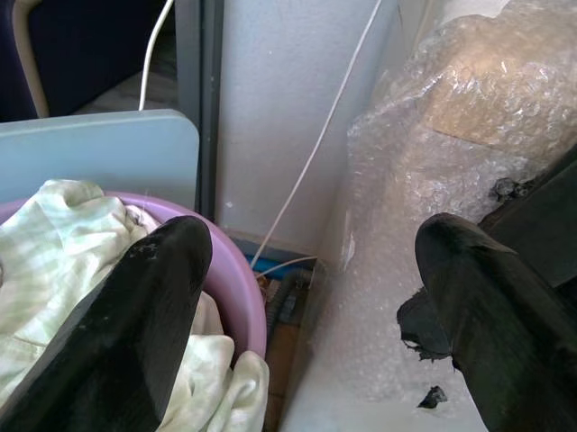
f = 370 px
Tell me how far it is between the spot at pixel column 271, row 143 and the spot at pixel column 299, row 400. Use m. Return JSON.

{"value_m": 0.571}

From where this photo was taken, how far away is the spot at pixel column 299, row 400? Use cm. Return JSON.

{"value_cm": 48.2}

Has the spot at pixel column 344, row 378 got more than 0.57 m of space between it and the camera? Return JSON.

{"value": false}

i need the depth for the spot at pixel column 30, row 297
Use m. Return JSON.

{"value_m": 0.309}

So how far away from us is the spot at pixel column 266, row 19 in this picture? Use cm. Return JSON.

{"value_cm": 71.9}

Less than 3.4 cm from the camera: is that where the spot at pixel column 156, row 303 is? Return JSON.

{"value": false}

